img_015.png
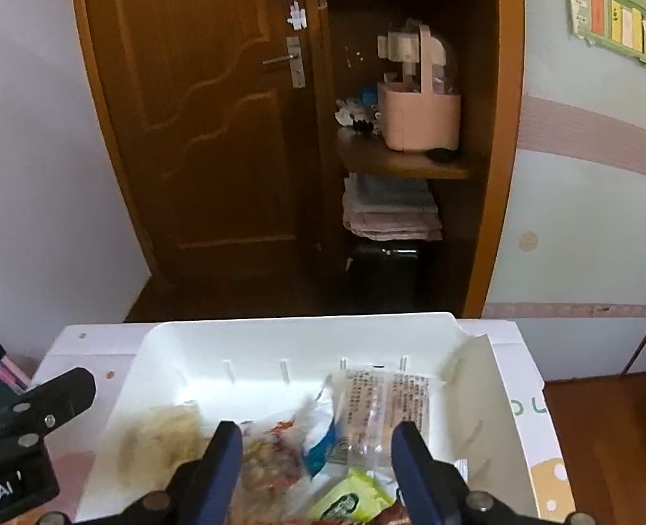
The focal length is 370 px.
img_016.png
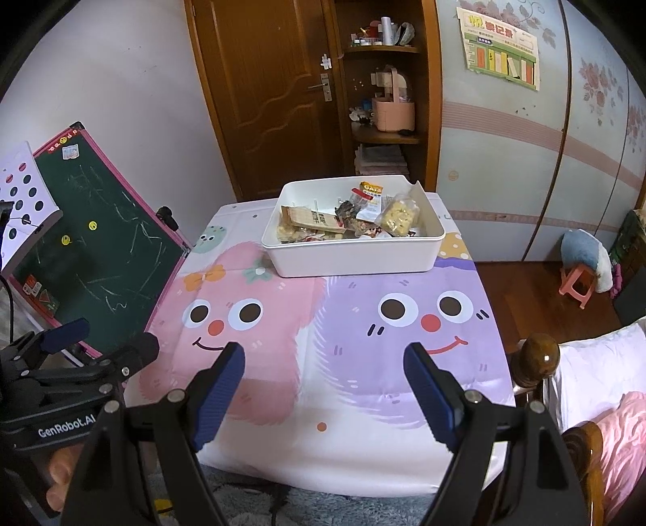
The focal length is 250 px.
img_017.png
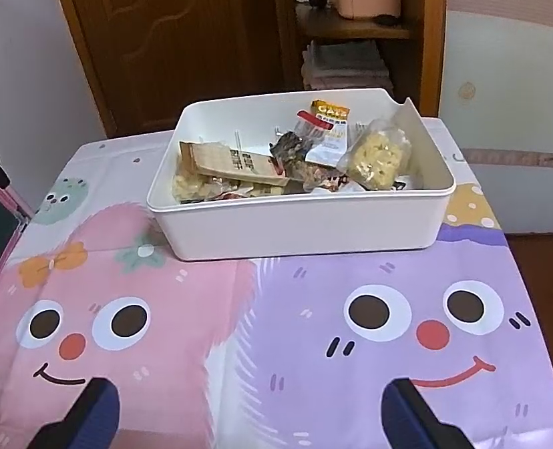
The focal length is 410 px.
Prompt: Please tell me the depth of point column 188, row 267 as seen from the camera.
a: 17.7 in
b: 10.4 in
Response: a: 17.7 in

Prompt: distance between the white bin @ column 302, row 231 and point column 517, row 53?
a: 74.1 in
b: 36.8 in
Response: b: 36.8 in

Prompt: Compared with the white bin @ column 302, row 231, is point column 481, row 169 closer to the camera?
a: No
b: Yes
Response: a: No

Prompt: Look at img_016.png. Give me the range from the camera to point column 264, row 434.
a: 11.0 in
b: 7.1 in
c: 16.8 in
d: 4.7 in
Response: a: 11.0 in

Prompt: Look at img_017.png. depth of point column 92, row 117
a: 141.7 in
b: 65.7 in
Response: b: 65.7 in

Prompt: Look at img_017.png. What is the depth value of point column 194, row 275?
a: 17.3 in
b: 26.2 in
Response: a: 17.3 in

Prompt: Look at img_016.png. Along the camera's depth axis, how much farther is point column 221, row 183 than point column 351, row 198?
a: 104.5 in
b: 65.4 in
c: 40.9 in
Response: c: 40.9 in

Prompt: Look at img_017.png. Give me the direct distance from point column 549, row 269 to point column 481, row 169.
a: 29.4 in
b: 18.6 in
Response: b: 18.6 in

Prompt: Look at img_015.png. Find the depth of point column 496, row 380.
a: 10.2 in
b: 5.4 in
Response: a: 10.2 in

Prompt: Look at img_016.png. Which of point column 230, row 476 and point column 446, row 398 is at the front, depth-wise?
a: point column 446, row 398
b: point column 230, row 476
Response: a: point column 446, row 398

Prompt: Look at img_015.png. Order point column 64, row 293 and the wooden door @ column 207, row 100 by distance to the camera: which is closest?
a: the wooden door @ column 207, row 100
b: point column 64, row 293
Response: b: point column 64, row 293

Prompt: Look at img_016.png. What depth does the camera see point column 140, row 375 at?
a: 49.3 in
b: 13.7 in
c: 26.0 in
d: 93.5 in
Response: b: 13.7 in

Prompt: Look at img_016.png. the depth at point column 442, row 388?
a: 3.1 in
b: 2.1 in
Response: a: 3.1 in

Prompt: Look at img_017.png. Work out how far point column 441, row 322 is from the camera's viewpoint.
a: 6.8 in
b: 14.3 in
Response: b: 14.3 in

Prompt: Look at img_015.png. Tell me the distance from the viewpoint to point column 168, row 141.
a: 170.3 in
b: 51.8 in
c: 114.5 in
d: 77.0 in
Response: b: 51.8 in

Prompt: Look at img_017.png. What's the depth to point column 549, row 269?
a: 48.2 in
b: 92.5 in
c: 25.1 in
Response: a: 48.2 in

